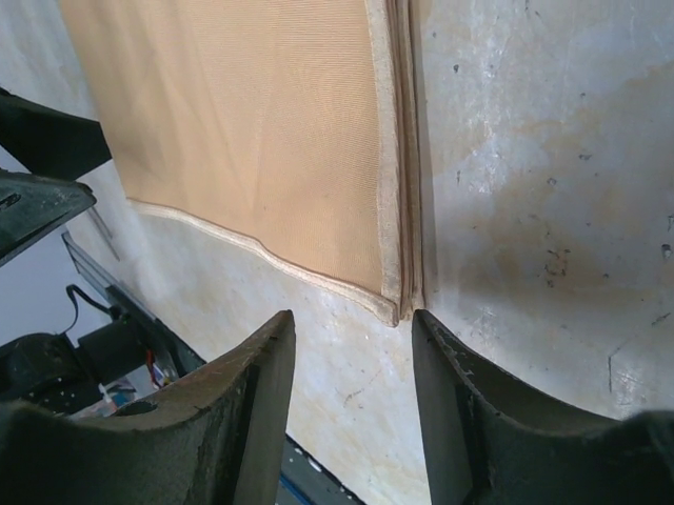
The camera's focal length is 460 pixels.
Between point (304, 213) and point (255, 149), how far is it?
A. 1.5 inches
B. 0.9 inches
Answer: A
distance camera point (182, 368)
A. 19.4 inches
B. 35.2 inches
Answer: A
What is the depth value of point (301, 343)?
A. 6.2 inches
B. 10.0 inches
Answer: B
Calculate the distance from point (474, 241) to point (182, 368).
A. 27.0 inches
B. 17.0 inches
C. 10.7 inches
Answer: B
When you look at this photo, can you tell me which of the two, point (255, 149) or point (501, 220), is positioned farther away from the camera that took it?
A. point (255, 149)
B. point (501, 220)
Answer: A
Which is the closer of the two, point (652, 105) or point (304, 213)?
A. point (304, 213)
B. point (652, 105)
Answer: B
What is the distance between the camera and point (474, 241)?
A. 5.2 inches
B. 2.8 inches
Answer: A
